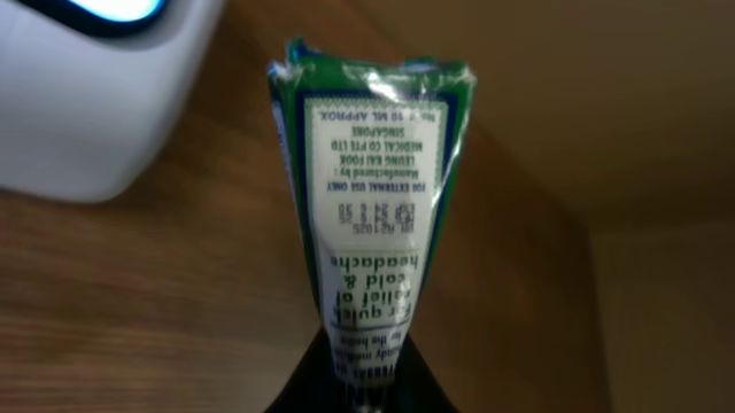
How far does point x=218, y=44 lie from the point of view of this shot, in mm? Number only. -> 185
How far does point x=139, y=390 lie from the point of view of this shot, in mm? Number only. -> 131
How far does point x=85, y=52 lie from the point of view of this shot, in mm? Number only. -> 84
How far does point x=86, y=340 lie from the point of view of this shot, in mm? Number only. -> 123
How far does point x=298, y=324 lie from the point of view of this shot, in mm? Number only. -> 185
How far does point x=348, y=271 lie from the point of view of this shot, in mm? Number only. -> 69
